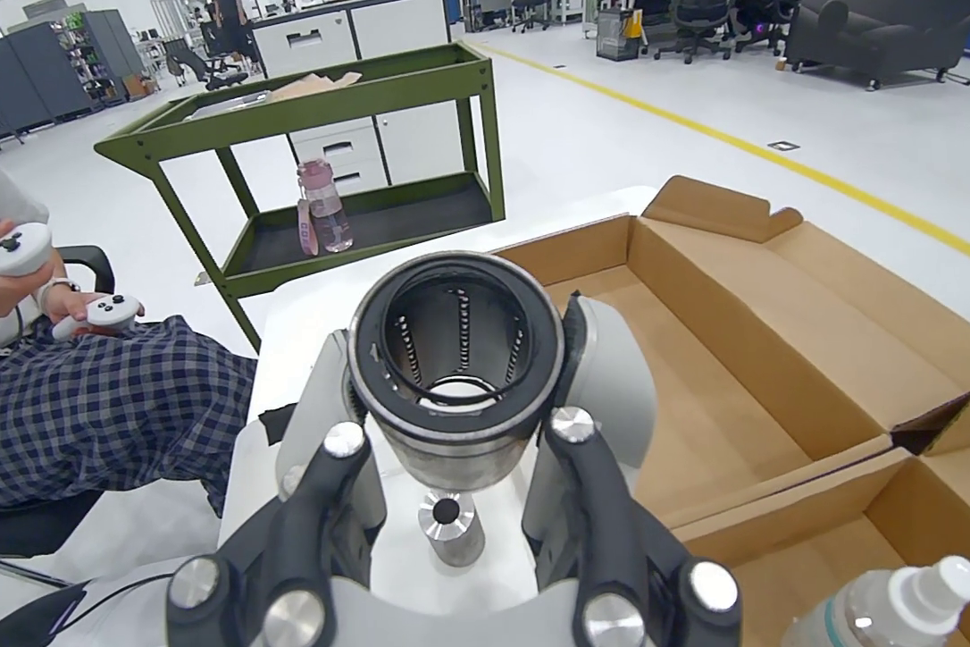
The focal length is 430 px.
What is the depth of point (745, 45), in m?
3.527
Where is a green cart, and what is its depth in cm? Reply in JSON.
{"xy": [413, 212], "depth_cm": 115.2}
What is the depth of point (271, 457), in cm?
32.1
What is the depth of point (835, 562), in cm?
25.3
